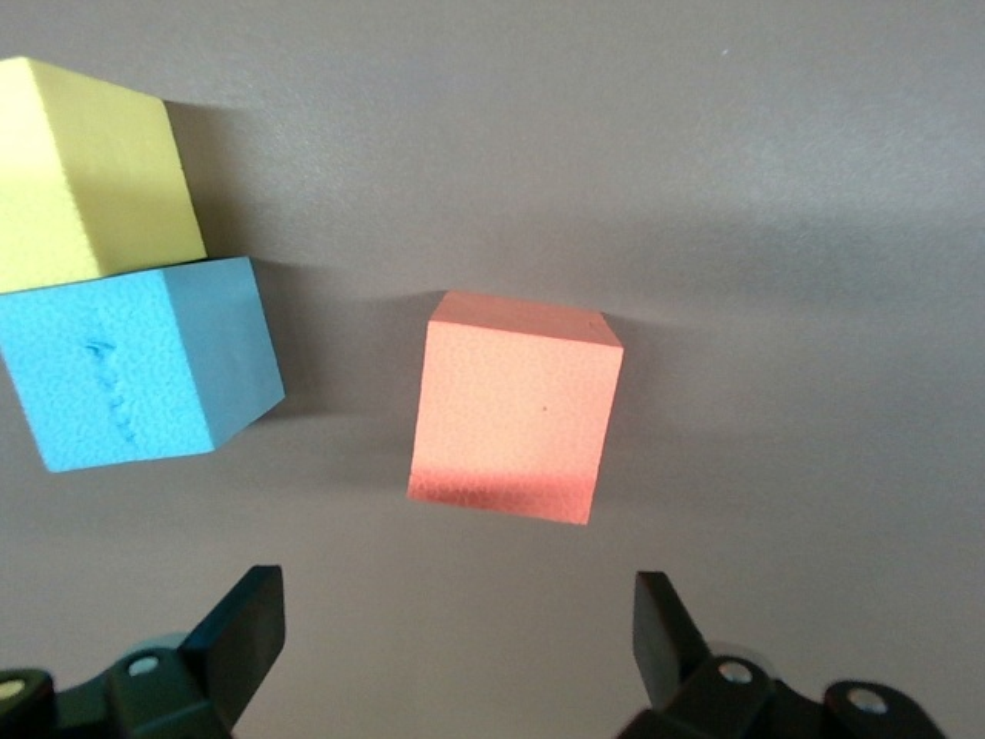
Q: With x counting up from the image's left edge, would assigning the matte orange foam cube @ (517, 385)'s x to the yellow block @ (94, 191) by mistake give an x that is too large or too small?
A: too large
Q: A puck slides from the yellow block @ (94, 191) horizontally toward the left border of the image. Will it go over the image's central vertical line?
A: no
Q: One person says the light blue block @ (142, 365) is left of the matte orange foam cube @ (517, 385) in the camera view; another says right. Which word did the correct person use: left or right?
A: left
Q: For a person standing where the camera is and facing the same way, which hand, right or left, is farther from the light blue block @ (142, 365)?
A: right
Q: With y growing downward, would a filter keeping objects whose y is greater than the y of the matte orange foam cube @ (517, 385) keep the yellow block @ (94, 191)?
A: no
